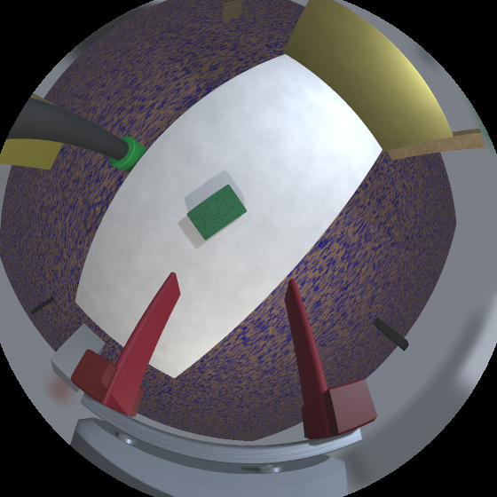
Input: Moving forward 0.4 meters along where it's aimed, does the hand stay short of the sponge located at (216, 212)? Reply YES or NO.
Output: NO
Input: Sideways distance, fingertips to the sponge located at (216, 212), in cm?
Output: left 6 centimeters
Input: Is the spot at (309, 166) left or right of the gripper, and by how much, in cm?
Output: right 16 centimeters
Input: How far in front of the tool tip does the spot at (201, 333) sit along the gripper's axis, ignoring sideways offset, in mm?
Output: 202 millimeters
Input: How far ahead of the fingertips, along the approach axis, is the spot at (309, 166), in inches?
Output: 14 inches
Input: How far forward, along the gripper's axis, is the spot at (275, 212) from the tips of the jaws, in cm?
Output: 31 centimeters
